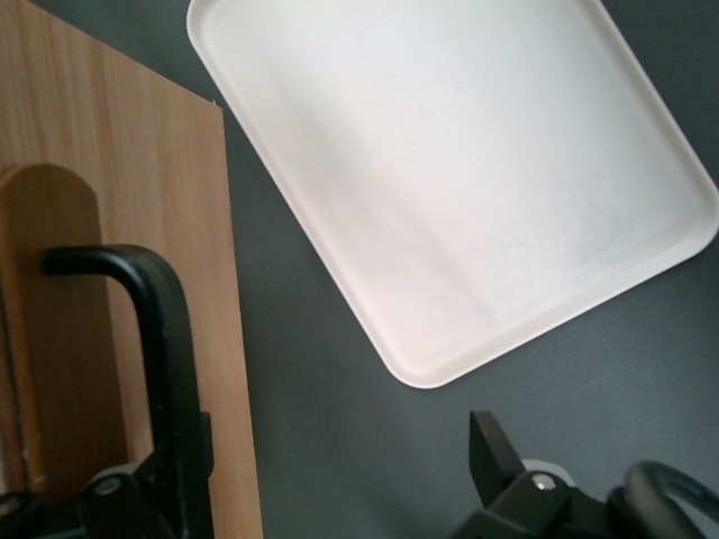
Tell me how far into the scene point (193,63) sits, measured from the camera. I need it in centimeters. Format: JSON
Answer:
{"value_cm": 37.2}
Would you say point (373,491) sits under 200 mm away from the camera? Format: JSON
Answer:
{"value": false}
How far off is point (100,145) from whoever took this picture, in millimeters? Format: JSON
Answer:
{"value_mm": 152}
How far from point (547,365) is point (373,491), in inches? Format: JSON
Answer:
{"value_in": 7.4}
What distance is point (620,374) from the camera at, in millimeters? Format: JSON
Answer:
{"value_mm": 333}
